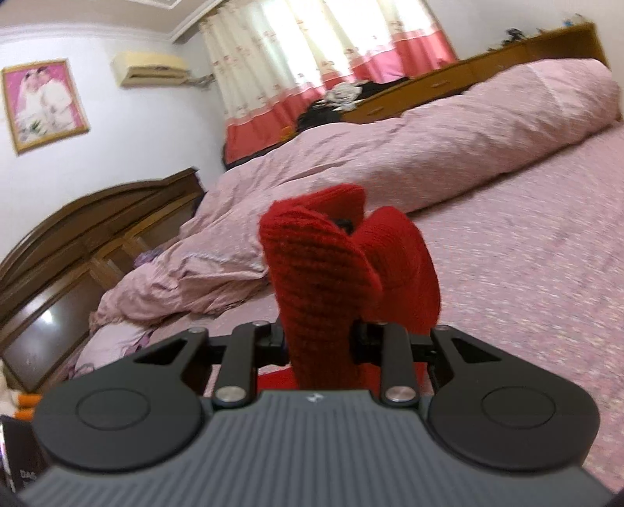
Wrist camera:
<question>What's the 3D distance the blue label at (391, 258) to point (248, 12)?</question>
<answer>I can't spot any blue label.</answer>
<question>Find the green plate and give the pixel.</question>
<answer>I don't see any green plate in this image.</answer>
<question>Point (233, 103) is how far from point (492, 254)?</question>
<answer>approx 2.70 meters</answer>
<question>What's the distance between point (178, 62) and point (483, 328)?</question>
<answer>2.93 meters</answer>
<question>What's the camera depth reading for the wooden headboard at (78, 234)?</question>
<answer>Around 1.13 meters.</answer>
